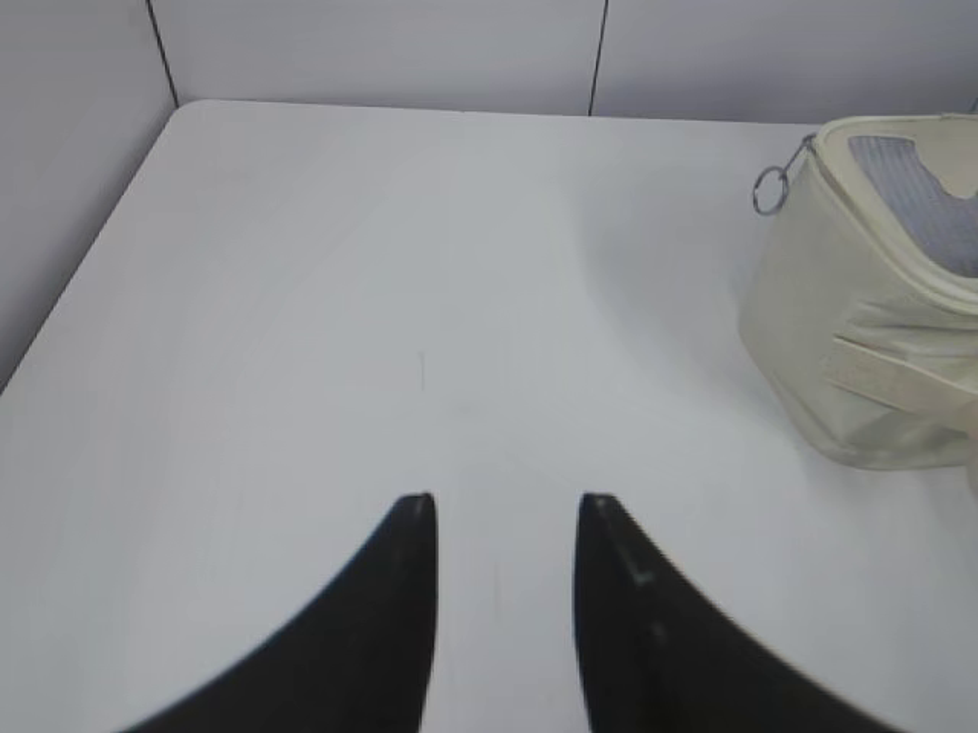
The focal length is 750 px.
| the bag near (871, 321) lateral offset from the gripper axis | right 7.1 inches |
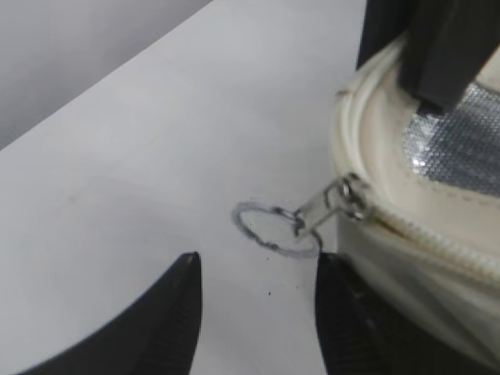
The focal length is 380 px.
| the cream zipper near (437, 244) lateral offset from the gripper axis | right 1.3 inches |
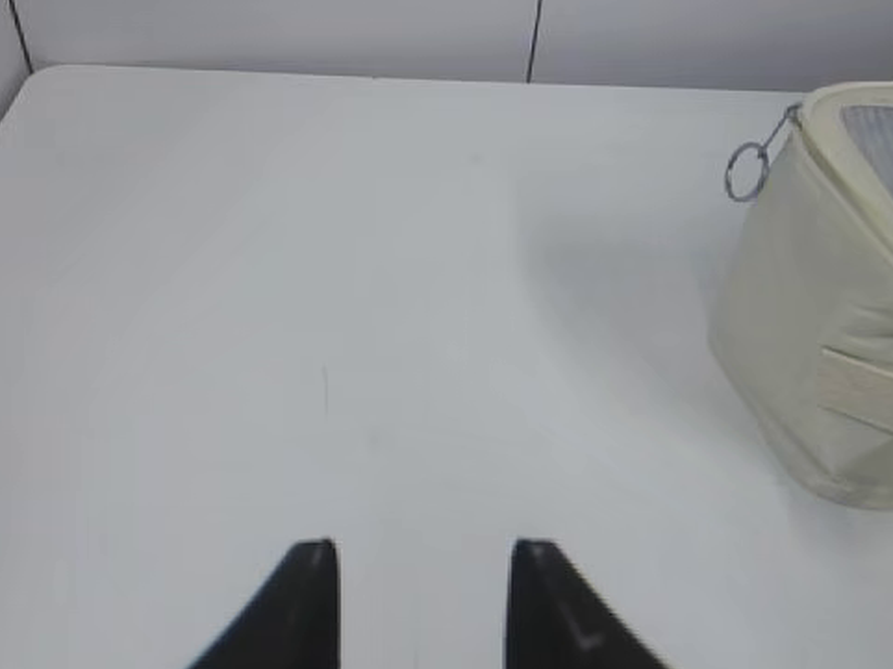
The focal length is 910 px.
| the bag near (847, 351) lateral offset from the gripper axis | right 7.0 inches |
